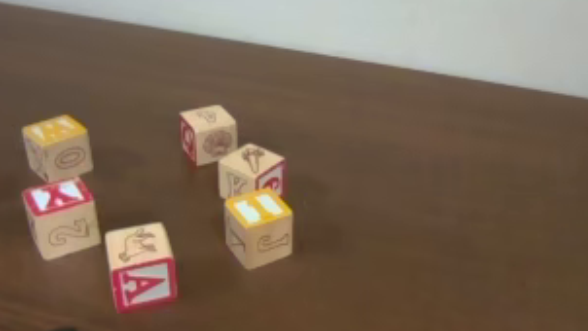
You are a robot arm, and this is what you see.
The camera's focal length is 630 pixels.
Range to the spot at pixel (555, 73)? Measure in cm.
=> Somewhere near 59.3 cm.
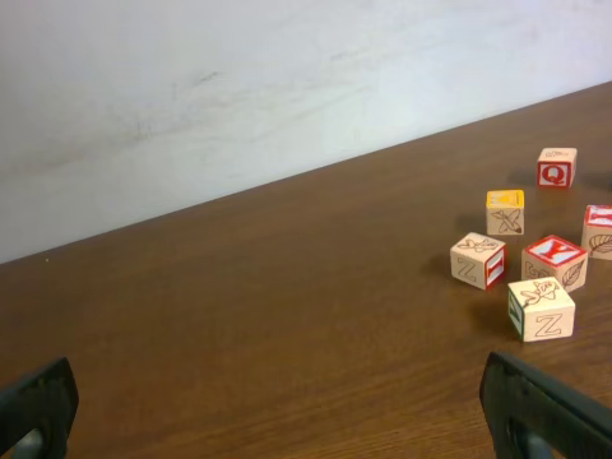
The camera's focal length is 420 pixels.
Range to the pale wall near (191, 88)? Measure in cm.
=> Somewhere near 55.9 cm.
